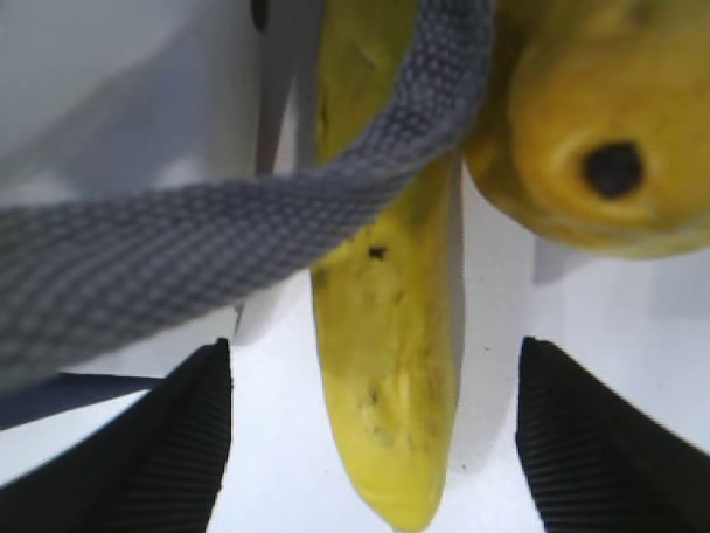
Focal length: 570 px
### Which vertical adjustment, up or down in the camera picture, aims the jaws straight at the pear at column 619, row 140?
To face the pear at column 619, row 140 head-on, the arm should shift in its camera frame up.

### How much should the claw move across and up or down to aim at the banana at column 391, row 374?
For a straight-on approach to the banana at column 391, row 374, shift the end effector 0.4 cm to the right and 0.2 cm up.

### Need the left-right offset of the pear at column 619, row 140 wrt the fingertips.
The TCP must translate sideways to align with the pear at column 619, row 140, by 3.0 cm to the right.

